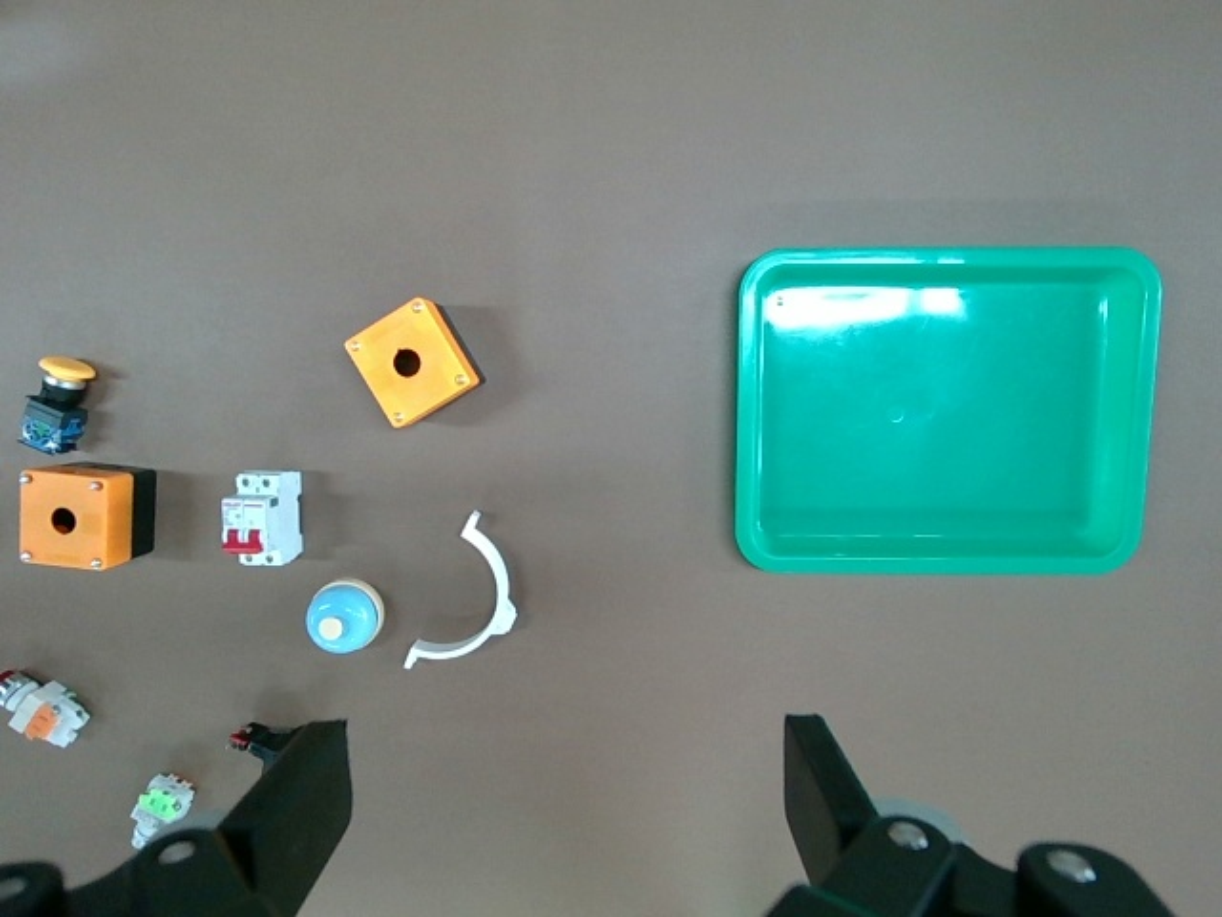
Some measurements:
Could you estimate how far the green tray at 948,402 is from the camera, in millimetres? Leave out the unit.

616

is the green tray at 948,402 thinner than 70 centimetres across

yes

